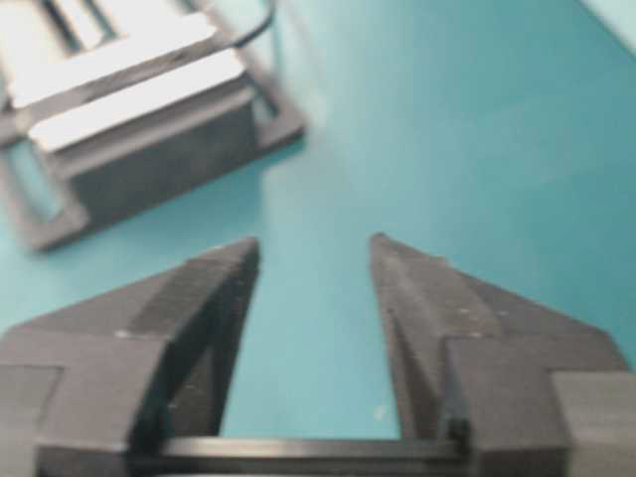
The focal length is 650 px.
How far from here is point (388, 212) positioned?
1.086 feet

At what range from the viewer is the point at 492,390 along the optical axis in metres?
0.076

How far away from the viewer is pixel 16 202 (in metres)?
0.324

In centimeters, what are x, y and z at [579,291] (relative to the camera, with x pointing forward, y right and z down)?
(31.8, 13.1, 2.2)

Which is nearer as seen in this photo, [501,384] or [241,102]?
[501,384]

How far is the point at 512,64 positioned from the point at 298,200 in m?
0.174

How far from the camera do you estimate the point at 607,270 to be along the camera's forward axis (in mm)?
325

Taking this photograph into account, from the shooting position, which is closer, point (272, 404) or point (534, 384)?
point (534, 384)

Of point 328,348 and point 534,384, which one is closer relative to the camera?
point 534,384

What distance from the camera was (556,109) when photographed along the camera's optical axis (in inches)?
15.06

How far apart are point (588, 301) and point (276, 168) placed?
170 mm

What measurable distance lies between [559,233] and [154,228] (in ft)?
0.683

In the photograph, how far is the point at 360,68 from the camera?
387 millimetres

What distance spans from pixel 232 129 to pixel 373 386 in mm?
138

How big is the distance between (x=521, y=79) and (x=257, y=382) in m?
0.247

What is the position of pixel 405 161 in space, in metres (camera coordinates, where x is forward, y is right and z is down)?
(0.348, 0.049, -0.046)

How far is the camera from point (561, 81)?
0.395 meters

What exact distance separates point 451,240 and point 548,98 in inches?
4.95

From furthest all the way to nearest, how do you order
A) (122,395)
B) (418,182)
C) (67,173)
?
(418,182) → (67,173) → (122,395)

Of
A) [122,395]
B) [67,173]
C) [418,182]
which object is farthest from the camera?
[418,182]

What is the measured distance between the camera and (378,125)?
0.360 metres

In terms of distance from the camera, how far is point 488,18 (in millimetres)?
421

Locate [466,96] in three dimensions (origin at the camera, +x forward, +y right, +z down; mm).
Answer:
(382, 90, -89)
